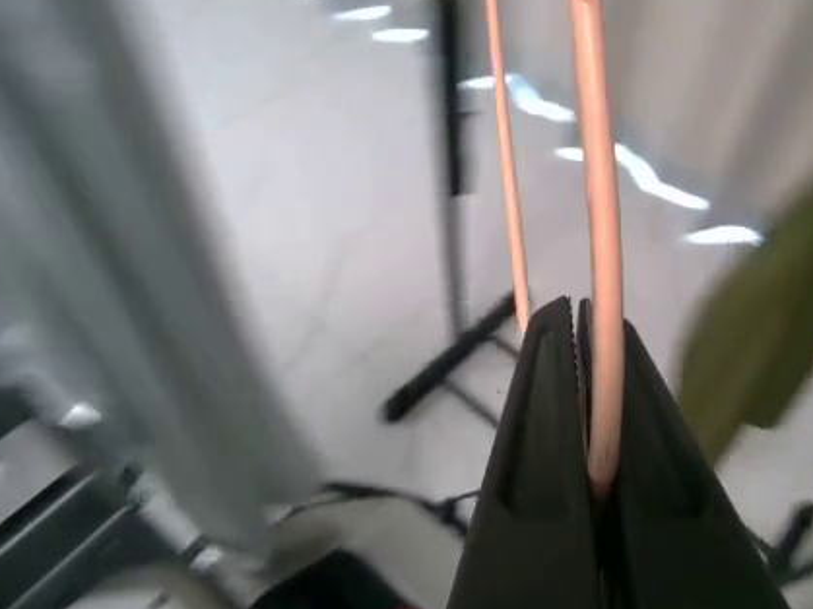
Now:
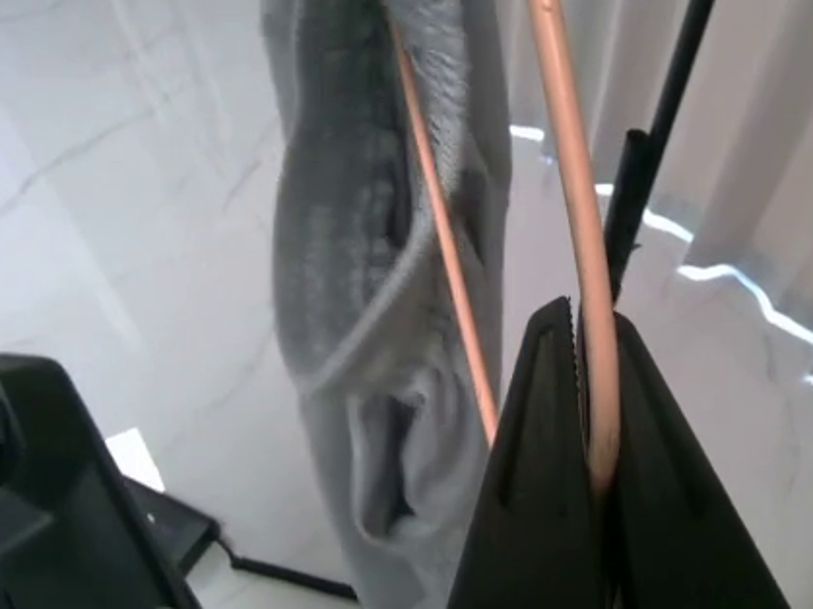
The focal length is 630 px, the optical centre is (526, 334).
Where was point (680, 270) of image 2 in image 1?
[559, 152]
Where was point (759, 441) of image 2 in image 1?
[648, 299]
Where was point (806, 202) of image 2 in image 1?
[663, 68]
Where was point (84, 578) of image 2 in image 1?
out of view
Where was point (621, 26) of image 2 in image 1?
out of view
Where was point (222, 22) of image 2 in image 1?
out of view
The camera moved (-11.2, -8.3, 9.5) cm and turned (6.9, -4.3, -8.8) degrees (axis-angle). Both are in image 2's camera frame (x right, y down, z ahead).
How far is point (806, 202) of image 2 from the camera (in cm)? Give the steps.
Same point in image 1: (663, 68)
Lens distortion: small
With the camera's turn undone = (663, 68) rotated by (-6.9, 4.3, 8.8) degrees = (740, 175)
Parallax in x = 740 - 806 = -66 px
Pixels from centre = 740 - 526 = 214 px
Depth = (focal length * move right - pixels from centre * move ahead) / parallax = (630 * (-11.2) - 214 * 9.5) / (-66) = (-7056 - 2033) / (-66) = -9089 / (-66) = 137.7 cm
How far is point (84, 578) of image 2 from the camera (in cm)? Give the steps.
Same point in image 1: out of view, so can't triangulate
Depth: about 33.0 cm
